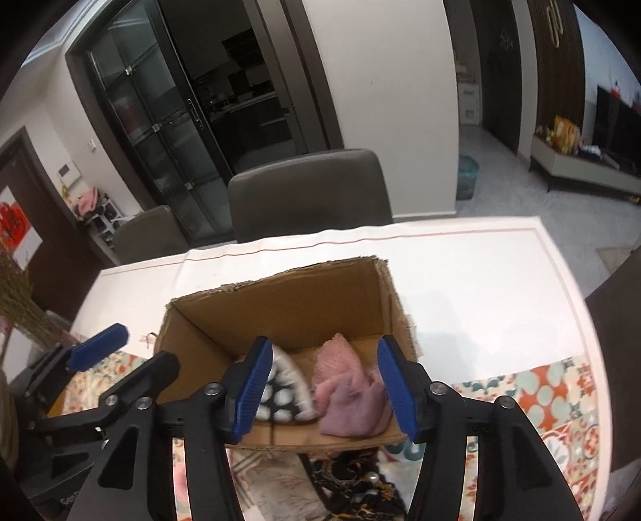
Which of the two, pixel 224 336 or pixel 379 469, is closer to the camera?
pixel 379 469

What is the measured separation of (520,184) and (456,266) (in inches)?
77.71

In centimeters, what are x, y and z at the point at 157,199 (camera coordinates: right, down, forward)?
(-131.2, -59.9, 154.7)

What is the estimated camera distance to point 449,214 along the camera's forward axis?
1340 millimetres

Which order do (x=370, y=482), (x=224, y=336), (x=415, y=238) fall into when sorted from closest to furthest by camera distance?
(x=370, y=482)
(x=224, y=336)
(x=415, y=238)

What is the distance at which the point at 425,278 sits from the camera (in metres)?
0.35

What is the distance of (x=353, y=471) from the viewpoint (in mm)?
186

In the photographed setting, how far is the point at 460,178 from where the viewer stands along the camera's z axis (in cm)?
134.2

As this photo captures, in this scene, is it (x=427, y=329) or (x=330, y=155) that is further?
(x=330, y=155)

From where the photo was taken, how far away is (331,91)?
2.912 feet

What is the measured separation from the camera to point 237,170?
2718mm

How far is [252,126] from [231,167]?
1891 millimetres

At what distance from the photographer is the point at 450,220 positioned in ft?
1.36

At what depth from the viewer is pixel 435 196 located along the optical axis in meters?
1.26

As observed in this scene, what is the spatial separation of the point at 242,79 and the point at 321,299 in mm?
3733

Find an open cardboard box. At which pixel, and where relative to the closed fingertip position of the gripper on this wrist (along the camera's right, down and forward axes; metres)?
(281, 309), offset (-0.046, -0.002, 0.123)

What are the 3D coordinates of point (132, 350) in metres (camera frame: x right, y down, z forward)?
(-0.430, 0.166, 0.409)

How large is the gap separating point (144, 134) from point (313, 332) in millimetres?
1774
